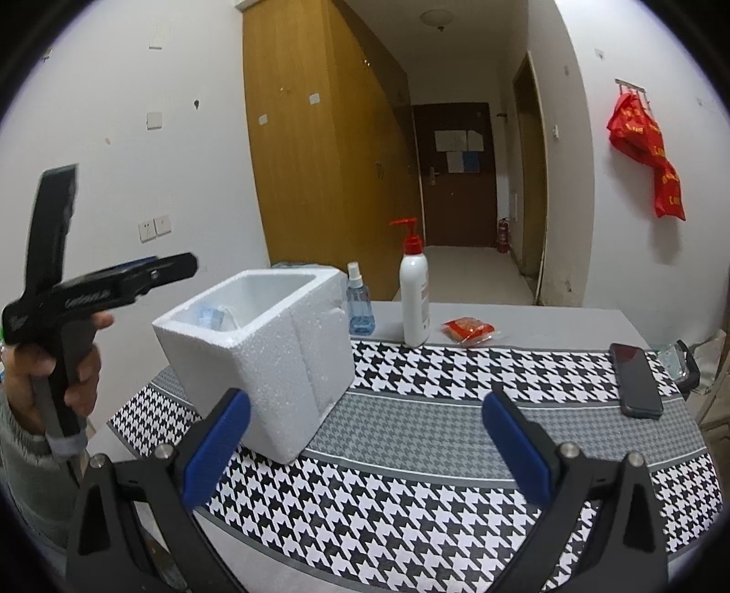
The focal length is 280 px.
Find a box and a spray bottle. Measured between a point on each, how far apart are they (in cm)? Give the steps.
Box: at (283, 356), depth ~ 24.3 cm
Spray bottle: at (359, 306), depth ~ 49.2 cm
Offset in the image plane ~ 8.0 cm
Depth offset = 49.2 - 24.3 = 24.9 cm
Total distance = sqrt(offset in the image plane**2 + depth offset**2) = sqrt(8.0**2 + 24.9**2) = 26.2 cm
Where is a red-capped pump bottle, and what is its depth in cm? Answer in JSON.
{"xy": [414, 292], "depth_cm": 40.7}
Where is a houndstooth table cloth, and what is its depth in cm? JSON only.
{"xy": [411, 516], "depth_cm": 20.2}
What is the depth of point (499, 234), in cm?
332.3
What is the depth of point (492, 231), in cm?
349.8
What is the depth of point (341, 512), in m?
0.213
